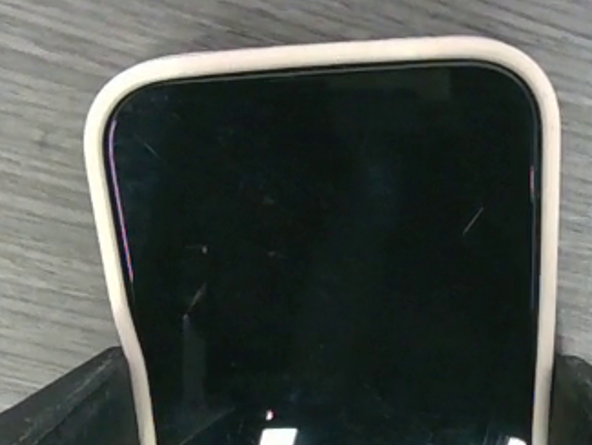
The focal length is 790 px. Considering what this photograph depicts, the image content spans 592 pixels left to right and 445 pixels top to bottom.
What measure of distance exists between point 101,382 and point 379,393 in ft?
0.157

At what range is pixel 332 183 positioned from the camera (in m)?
0.128

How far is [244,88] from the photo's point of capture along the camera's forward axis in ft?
0.405

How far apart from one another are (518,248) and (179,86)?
61mm

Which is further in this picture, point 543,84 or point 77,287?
point 77,287

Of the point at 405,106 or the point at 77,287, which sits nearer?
the point at 405,106

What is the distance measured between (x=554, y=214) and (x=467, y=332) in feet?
0.083

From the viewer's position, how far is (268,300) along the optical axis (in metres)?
0.135

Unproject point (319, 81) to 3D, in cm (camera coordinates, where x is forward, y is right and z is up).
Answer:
(12.3, 0.4, 2.1)

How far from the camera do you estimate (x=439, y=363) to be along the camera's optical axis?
5.37 inches

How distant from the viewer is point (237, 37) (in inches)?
5.17

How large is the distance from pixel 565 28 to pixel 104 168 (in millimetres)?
79

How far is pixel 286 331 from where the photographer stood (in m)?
0.137

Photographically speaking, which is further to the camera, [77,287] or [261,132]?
[77,287]

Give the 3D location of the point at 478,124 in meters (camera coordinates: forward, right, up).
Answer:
(0.123, 0.029, 0.015)

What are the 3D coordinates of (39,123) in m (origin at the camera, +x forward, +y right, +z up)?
(0.138, -0.043, 0.017)

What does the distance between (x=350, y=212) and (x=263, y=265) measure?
18 millimetres

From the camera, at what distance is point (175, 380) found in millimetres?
142

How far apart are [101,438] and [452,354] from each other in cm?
6.0

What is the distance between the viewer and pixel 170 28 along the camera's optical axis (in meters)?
0.131

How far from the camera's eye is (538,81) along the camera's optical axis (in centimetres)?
12.3
